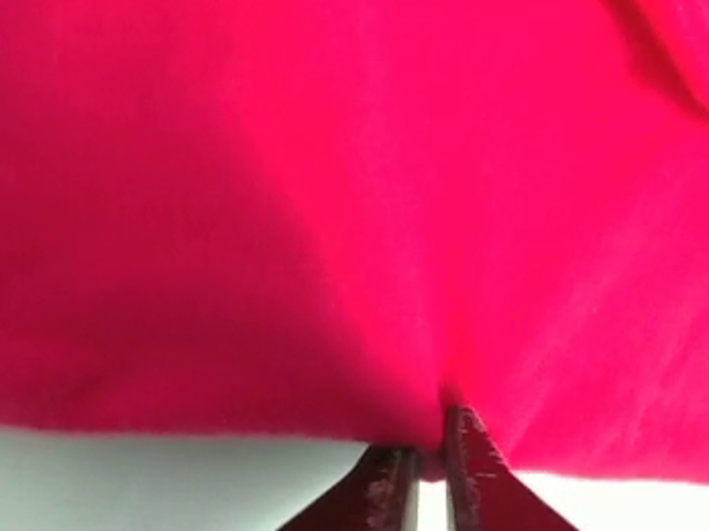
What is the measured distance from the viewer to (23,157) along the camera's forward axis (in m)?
0.104

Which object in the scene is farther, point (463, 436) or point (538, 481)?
point (538, 481)

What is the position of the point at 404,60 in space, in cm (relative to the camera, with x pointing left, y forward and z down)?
(-0.8, 13.1, -3.3)

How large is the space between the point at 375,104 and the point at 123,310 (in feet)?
0.162

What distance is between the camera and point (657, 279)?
0.615 feet

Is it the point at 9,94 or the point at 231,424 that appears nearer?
the point at 9,94

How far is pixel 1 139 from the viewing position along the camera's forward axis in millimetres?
102

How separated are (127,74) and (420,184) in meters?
0.052

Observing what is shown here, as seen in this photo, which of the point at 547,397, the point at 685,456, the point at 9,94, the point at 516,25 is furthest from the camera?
the point at 685,456

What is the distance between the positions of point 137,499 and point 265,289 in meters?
0.038

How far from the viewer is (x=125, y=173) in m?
0.110

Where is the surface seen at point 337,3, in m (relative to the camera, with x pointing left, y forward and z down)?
(0.002, 0.118, -0.038)

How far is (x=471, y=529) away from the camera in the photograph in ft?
0.281

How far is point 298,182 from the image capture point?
0.397 ft

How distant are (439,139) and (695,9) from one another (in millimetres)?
69

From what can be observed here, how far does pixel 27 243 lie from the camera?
107 mm

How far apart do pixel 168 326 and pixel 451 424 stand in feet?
0.157

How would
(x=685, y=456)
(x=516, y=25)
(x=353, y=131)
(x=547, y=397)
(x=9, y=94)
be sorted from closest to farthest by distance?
(x=9, y=94), (x=353, y=131), (x=516, y=25), (x=547, y=397), (x=685, y=456)

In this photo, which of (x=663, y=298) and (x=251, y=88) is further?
(x=663, y=298)

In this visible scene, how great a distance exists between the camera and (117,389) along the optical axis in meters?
0.118

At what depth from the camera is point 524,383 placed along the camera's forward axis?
162mm

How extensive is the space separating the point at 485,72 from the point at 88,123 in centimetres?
7.1

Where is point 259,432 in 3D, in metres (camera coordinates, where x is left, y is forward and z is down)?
(0.015, 0.130, 0.027)
